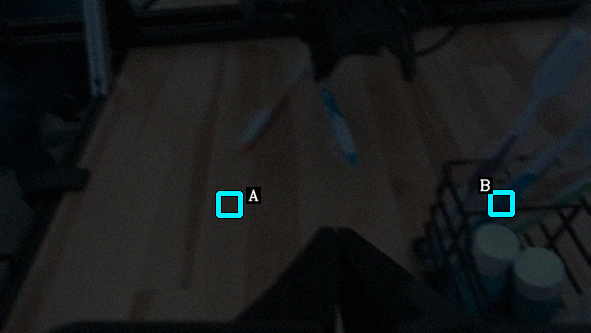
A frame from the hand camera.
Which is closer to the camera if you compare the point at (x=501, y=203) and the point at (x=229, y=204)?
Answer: point at (x=501, y=203)
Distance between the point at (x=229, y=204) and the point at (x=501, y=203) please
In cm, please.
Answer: 22.8
